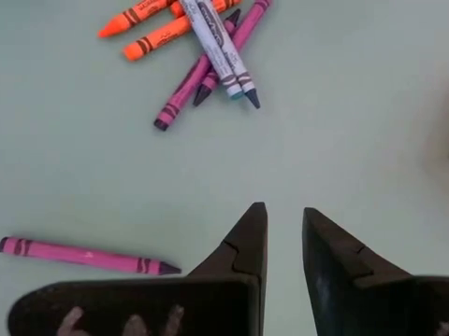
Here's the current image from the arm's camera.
Compared with the orange crayon located at (176, 28), the jaws are further to the right in the image.
If the pink-purple crayon located at (16, 246) were picked up and set down at the pink crayon located at (178, 99), it would have traveled across the image to the right.
In this shot, the vertical image direction of the pink crayon located at (178, 99) with respect to the pink-purple crayon located at (16, 246) is up.
